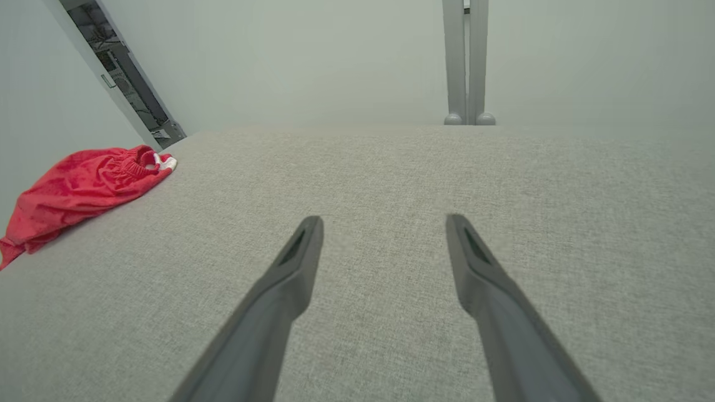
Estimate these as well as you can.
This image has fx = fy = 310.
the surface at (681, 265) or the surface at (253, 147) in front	The surface at (681, 265)
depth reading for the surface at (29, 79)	26.0 inches
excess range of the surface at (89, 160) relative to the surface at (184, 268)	6.5 inches
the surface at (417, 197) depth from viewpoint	11.1 inches
